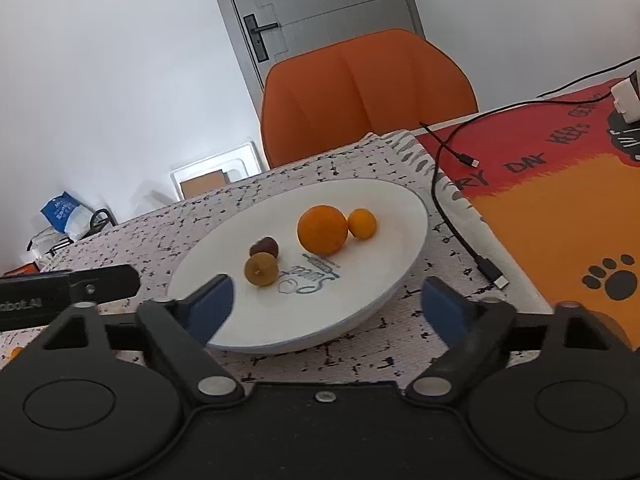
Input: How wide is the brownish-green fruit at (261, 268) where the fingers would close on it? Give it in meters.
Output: 0.027 meters
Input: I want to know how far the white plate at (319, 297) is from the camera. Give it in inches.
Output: 10.0 inches
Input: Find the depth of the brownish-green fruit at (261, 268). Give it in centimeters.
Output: 27.7 centimeters
